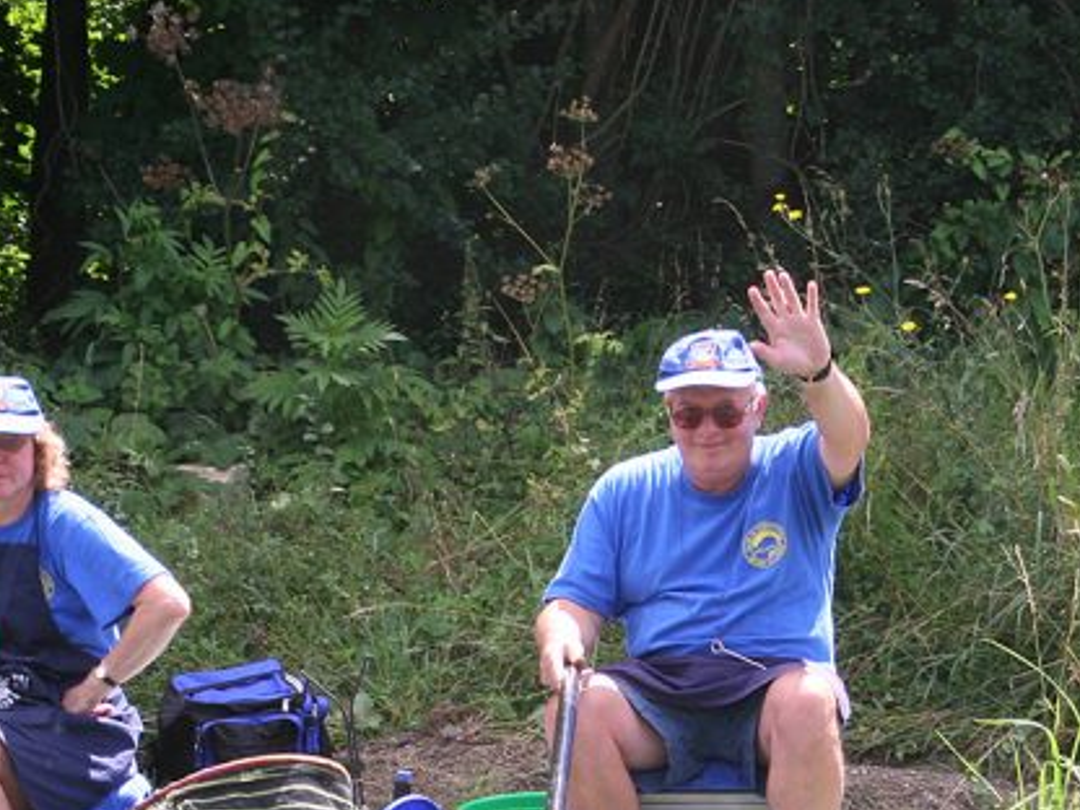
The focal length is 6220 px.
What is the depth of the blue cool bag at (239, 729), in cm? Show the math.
Edges: (150, 743), (330, 709)
Real size ≈ 36.6 cm
Size in pixels = √((330 - 150)² + (743 - 709)²) = 183 px
Depth = focal length × real size / size in pixels = 6220 × 36.6 / 183 = 1244.0 cm
